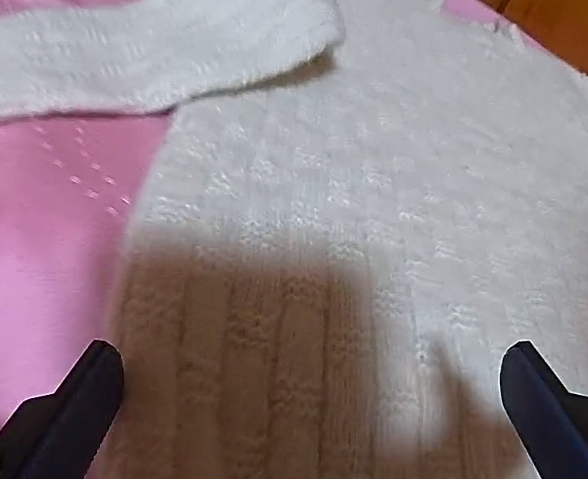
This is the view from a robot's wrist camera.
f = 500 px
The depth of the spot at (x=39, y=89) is 0.182 metres.
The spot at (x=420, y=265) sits 0.199 metres from the camera.
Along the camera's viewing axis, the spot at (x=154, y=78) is 0.214 metres out.
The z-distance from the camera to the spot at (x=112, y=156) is 0.181 metres.
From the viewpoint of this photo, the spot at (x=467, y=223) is 0.231 metres away.
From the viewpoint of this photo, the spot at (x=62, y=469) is 0.078 metres away.
